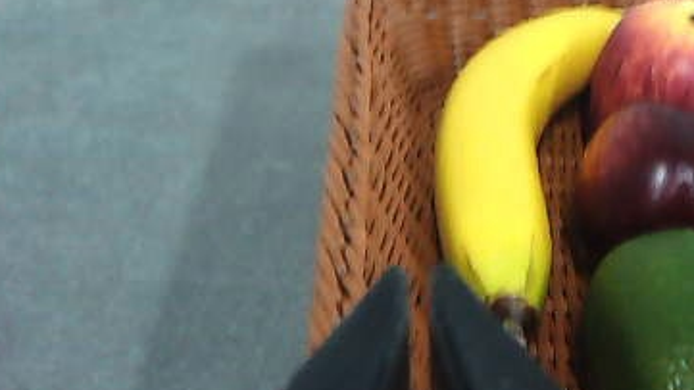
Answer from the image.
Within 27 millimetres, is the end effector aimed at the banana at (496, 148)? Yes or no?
No
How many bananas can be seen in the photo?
There is one banana.
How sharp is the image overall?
Somewhat soft and blurry
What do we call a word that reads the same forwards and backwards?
It is called a palindrome.
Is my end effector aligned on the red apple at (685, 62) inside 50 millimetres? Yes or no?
No
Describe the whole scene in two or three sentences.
A brown woven basket holding a yellow banana and some rounded red, dark purple and green fruit sits on a plain grey-blue surface. The dark tips of a gripper reach in from the bottom edge of the photo.
